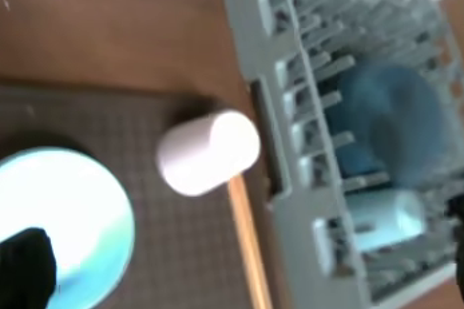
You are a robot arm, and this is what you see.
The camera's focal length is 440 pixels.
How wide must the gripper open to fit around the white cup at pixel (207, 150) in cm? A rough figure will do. 7 cm
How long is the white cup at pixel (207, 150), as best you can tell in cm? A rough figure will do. 10 cm
